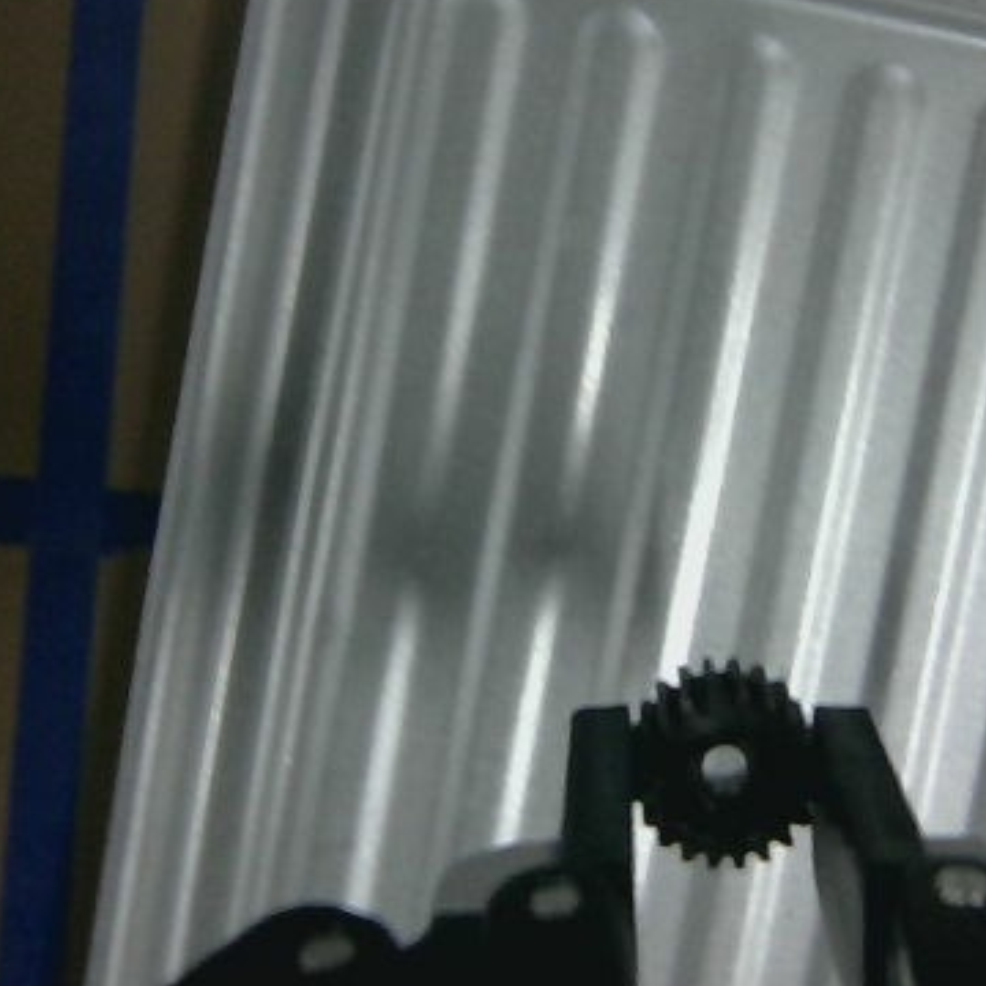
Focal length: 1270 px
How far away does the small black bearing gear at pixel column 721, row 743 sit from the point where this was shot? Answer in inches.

5.7 inches.

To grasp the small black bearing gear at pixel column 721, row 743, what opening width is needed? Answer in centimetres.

1.9 centimetres.

